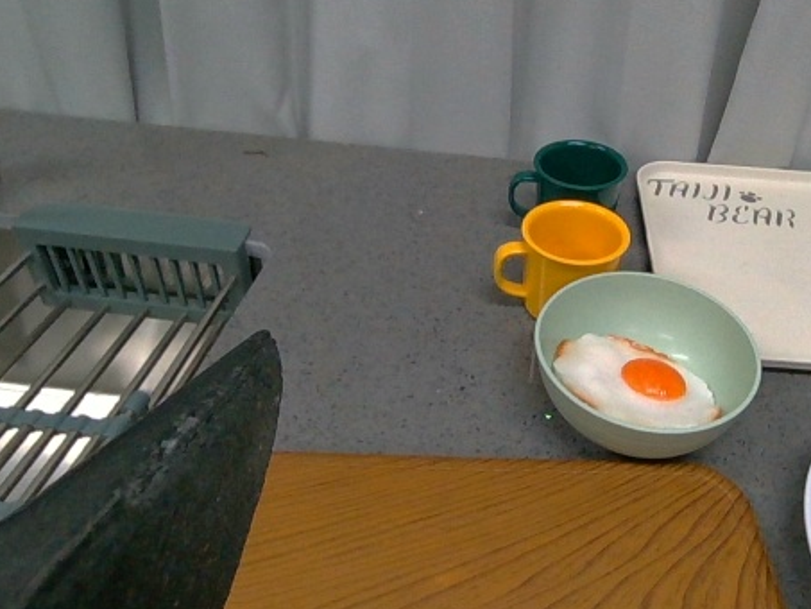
Seen from the wrist camera, the wooden tray @ 491,559 is offset from the fingertips by 17 mm to the left.
Projected onto the approach axis, the distance from the fingertips to the wooden tray @ 491,559 comes to 145 mm.
